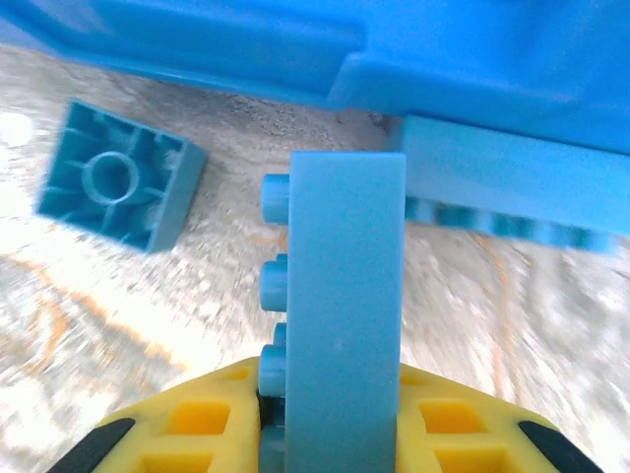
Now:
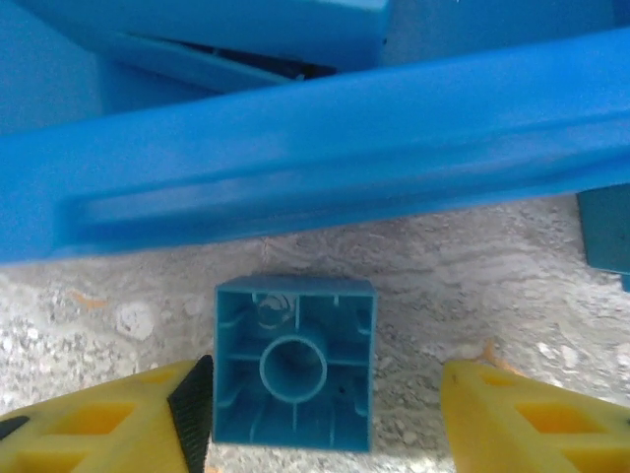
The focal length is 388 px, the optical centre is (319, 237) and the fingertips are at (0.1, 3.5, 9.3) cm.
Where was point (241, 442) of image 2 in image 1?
[57, 218]
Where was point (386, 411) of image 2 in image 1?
[193, 259]
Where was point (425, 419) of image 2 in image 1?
[220, 275]
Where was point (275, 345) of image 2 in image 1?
[103, 155]
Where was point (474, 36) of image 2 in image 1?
out of view
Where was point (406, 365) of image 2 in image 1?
[218, 229]
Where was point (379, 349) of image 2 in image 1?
[202, 211]
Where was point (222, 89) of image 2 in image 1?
out of view
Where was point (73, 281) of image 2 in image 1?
out of view
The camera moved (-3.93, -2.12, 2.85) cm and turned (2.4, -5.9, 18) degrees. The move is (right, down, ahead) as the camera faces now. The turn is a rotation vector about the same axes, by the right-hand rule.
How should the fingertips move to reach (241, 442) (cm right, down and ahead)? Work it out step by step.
Same point in image 1: (57, 218)
Lens distortion: small
Without the rotation = (57, 218) rotated by (-2.4, 5.9, -18) degrees = (119, 306)
Parallax in y = 306 - 442 = -136 px
Pixels from centre = 306 - 237 = 69 px
Depth = (focal length × move down - pixels from centre × move ahead) / parallax = (388 × (-2.12) - 69 × 2.85) / (-136) = (-822.56 - 196.65) / (-136) = -1019.21 / (-136) = 7.5 cm
Right of the camera = (x - centre x) × depth / focal length = (241 - 319) × 7.5 / 388 = -1.5 cm
Down from the camera = (y - centre y) × depth / focal length = (442 - 237) × 7.5 / 388 = 4.0 cm
From the fingertips = (right, down, depth) - fingertips = (-1.5, 4.0, 7.5) - (0.1, 3.5, 9.3) = (-1.6, 0.5, -1.8) cm
Would the fingertips close on that exact spot? yes
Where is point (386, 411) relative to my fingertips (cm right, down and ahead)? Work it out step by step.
Same point in image 1: (193, 259)
Lens distortion: small
Without the rotation = (193, 259) rotated by (-2.4, 5.9, -18) degrees = (250, 305)
Parallax in x = 250 - 386 = -136 px
Pixels from centre = 250 - 319 = -69 px
Depth = (focal length × move right - pixels from centre × move ahead) / parallax = (388 × (-3.93) - (-69) × 2.85) / (-136) = (-1524.84 - (-196.65)) / (-136) = -1328.19 / (-136) = 9.8 cm
Right of the camera = (x - centre x) × depth / focal length = (386 - 319) × 9.8 / 388 = 1.7 cm
Down from the camera = (y - centre y) × depth / focal length = (411 - 237) × 9.8 / 388 = 4.4 cm
From the fingertips = (right, down, depth) - fingertips = (1.7, 4.4, 9.8) - (0.1, 3.5, 9.3) = (1.6, 0.9, 0.5) cm
Would the fingertips close on that exact spot? maybe
